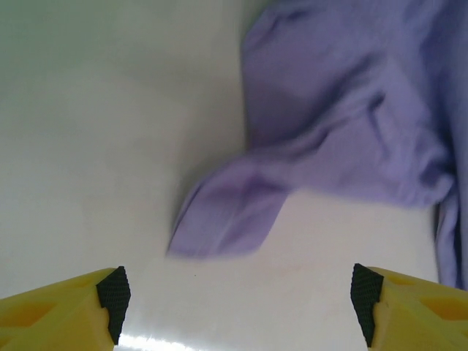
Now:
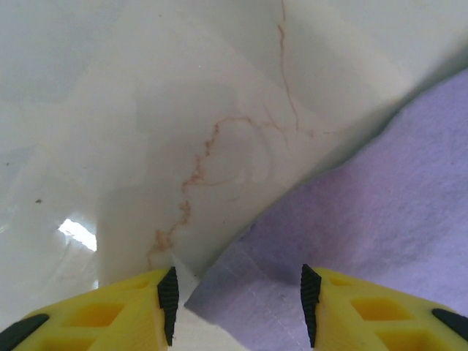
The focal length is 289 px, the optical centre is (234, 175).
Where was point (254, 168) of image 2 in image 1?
out of view
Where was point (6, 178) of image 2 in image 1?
out of view
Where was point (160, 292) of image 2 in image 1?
on the gripper
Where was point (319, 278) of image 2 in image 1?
on the gripper
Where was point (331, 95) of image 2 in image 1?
out of view
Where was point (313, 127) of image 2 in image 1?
out of view
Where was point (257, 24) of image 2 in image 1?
out of view
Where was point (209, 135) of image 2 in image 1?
out of view
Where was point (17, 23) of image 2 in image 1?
out of view
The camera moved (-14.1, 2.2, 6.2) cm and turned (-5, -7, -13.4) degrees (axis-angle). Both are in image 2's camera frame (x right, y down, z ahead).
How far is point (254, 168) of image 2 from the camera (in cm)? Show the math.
Match in image 1: out of view, so can't triangulate
Estimated depth ≈ 8.8 cm
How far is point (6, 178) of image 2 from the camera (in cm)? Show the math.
Match in image 1: out of view, so can't triangulate
Estimated depth ≈ 7.8 cm
